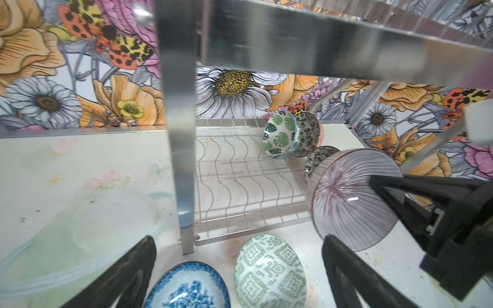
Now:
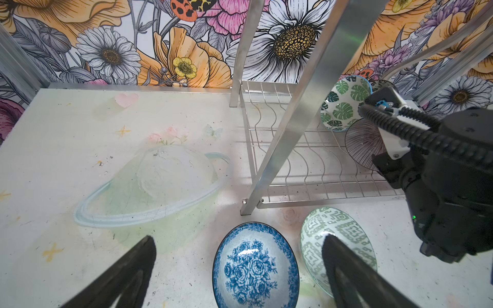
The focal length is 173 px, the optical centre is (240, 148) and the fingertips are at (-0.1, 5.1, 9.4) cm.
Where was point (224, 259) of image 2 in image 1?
[157, 307]
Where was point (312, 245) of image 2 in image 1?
[253, 274]
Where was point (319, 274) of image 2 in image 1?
[258, 305]
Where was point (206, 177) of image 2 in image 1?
[148, 219]
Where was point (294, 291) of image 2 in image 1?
out of view
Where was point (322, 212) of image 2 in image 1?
[258, 240]
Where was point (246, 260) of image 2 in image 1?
[184, 304]
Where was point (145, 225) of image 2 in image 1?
[72, 285]
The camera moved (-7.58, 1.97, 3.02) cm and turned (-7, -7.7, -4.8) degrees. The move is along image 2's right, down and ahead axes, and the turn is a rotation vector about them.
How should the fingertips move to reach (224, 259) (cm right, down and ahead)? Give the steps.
Same point in image 1: (157, 307)
Lens distortion: small
With the camera's turn undone = (157, 307) rotated by (7, 7.7, 4.8) degrees = (180, 260)
Parallax in x = 180 - 224 = -44 px
Pixels from centre = 180 - 240 = -60 px
Depth = (focal length * move right - pixels from centre * move ahead) / parallax = (173 * (-7.58) - (-60) * 3.02) / (-44) = (-1311.34 - (-181.2)) / (-44) = -1130.14 / (-44) = 25.7 cm
Right of the camera ~ -2.4 cm
Down from the camera ~ 15.4 cm
From the fingertips = (right, down, depth) - fingertips = (-2.4, 15.4, 25.7) - (-0.1, 5.1, 9.4) = (-2.3, 10.3, 16.3) cm
Would closing now pinch that exact spot? no
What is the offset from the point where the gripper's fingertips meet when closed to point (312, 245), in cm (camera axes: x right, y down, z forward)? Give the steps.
Same point in image 1: (253, 274)
Lens distortion: small
With the camera's turn undone = (253, 274) rotated by (7, 7.7, 4.8) degrees = (266, 247)
Parallax in x = 266 - 312 = -46 px
Pixels from centre = 266 - 240 = 26 px
Depth = (focal length * move right - pixels from centre * move ahead) / parallax = (173 * (-7.58) - 26 * 3.02) / (-46) = (-1311.34 - 78.52) / (-46) = -1389.86 / (-46) = 30.2 cm
Right of the camera ~ 12.7 cm
Down from the camera ~ 15.8 cm
From the fingertips = (right, down, depth) - fingertips = (12.7, 15.8, 30.2) - (-0.1, 5.1, 9.4) = (12.8, 10.7, 20.8) cm
Would closing now pinch that exact spot? no
